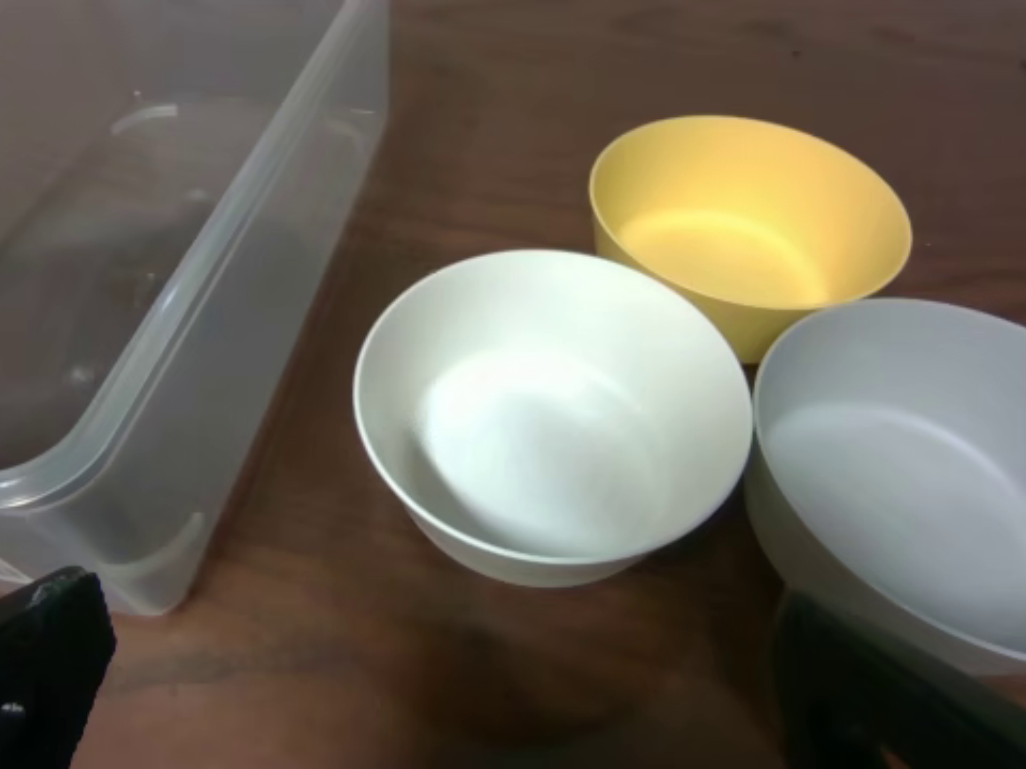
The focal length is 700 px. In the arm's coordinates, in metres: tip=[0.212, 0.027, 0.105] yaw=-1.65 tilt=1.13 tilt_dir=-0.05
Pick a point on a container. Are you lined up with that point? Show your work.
Container: at (20, 359)
Spot straight below the gripper: below the picture
Error right in the picture: about -0.175 m
Error up in the picture: about 0.154 m
Picture right, in the arm's axes = (cos(yaw), sin(yaw)) = (cos(-1.65), sin(-1.65)) = (-0.079, -0.997)
Picture up, in the arm's axes = (-sin(yaw), cos(yaw)) = (0.997, -0.079)
Move = error right * picture right + error up * picture up = -0.175 * (-0.079, -0.997) + 0.154 * (0.997, -0.079) = (0.167, 0.162) m
Goal = tip + move = (0.212, 0.027) + (0.167, 0.162) = (0.379, 0.189) m
Distance to move = sqrt(0.167^2 + 0.162^2) = 0.233 m
Lined up (within 0.02 m)? 0.233 >= 0.02, so no
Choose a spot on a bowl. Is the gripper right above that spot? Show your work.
Bowl: at (552, 394)
Spot straight below the gripper: below the picture
Error right in the picture: about 0.040 m
Error up in the picture: about 0.131 m
Picture right, in the arm's axes = (cos(yaw), sin(yaw)) = (cos(-1.65), sin(-1.65)) = (-0.079, -0.997)
Picture up, in the arm's axes = (-sin(yaw), cos(yaw)) = (0.997, -0.079)
Move = error right * picture right + error up * picture up = 0.040 * (-0.079, -0.997) + 0.131 * (0.997, -0.079) = (0.127, -0.050) m
Goal = tip + move = (0.212, 0.027) + (0.127, -0.050) = (0.339, -0.023) m
Distance to move = sqrt(0.127^2 + (-0.050)^2) = 0.136 m
Lined up (within 0.02 m)? 0.136 >= 0.02, so no
